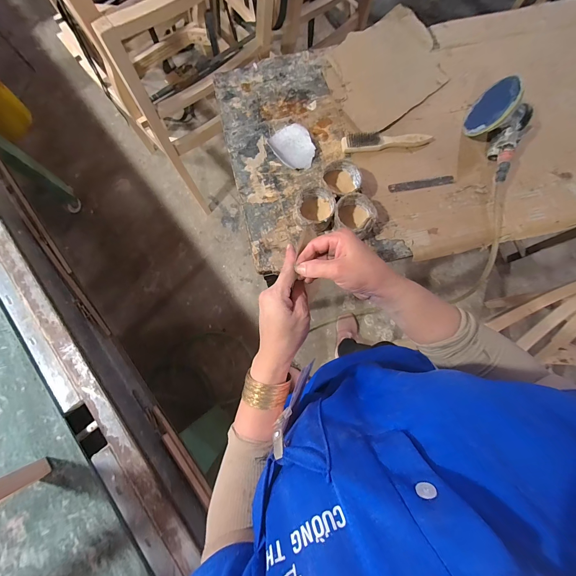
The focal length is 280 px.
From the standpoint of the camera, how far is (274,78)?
0.670 m

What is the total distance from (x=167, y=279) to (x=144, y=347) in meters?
0.343

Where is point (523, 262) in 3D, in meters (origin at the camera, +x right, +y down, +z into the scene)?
(1.223, -0.137, 1.463)

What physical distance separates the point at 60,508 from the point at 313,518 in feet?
2.148

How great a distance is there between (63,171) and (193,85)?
1.129 meters

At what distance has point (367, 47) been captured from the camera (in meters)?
0.681

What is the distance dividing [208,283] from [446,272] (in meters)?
1.201

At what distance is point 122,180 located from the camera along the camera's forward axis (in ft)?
4.992

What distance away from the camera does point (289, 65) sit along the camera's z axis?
681 mm

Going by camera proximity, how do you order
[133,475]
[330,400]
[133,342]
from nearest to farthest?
[330,400]
[133,475]
[133,342]

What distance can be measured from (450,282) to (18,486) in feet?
5.415

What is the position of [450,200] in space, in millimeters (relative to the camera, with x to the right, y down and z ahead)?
(347, -189, 594)

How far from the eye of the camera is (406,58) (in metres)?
0.681

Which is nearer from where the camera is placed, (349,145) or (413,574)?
(413,574)

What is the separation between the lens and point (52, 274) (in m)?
0.801

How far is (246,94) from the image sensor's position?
2.151ft

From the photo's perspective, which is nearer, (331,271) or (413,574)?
(413,574)

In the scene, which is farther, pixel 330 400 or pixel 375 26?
pixel 375 26

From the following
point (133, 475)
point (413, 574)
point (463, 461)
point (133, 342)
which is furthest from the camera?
point (133, 342)

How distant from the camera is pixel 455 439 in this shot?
20.0cm

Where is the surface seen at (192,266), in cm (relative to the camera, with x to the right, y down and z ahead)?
(-48.6, -11.2, 138.5)

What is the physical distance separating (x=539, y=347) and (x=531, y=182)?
0.591 m

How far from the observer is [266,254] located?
0.570m
